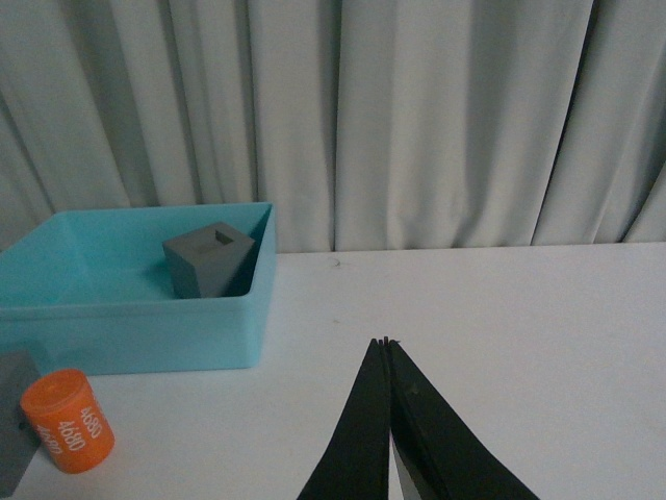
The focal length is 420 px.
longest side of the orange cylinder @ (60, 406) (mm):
93
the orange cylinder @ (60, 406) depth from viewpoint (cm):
34
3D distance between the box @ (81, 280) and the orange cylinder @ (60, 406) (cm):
36
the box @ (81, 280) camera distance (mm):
639
